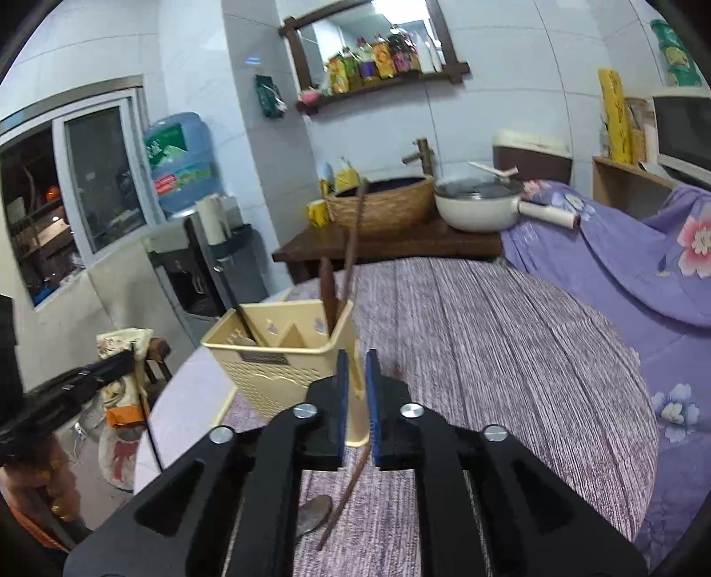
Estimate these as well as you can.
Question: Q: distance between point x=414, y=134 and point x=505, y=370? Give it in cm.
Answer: 100.6 cm

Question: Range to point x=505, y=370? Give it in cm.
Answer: 30.0 cm

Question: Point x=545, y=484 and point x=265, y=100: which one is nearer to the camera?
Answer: Point x=545, y=484

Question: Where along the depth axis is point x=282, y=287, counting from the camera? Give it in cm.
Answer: 114.7 cm

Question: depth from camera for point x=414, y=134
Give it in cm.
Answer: 98.5 cm

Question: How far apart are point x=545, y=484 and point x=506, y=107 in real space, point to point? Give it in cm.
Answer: 117.8 cm

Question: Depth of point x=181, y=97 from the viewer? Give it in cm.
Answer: 82.8 cm

